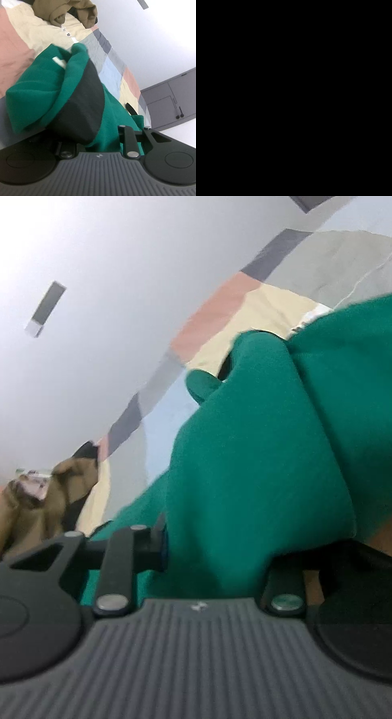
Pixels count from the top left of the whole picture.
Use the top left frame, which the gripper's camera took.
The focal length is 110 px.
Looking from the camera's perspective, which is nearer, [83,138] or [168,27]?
[83,138]

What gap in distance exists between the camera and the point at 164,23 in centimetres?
119.4

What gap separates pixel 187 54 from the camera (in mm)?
1407

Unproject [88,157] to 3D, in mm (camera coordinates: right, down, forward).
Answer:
(-6, 34, 59)

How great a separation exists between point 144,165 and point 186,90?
1.99 m

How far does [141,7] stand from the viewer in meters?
1.12

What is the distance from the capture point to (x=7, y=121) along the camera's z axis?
14.4 centimetres

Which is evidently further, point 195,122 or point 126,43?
point 126,43

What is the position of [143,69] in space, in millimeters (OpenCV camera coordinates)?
(804, -500, 1838)

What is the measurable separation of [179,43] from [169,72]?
598 mm

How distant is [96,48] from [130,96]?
38.0 centimetres

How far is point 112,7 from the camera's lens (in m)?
1.21

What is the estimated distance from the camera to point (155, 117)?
60.93 inches

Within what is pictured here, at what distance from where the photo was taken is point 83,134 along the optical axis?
7.7 cm

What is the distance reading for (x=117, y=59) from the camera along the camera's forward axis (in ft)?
2.38

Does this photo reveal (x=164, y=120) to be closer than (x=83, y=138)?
No

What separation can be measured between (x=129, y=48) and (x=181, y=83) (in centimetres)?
113.0
